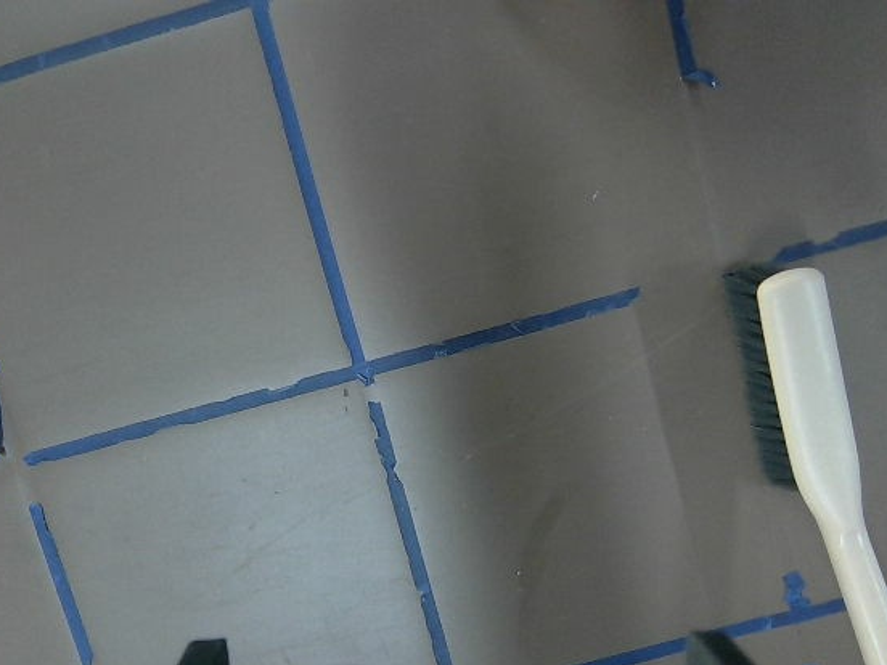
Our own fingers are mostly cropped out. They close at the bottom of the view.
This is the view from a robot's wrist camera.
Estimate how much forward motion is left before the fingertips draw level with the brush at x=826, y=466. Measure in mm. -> 273 millimetres.
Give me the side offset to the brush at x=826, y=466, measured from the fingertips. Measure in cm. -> Right by 23.6 centimetres.
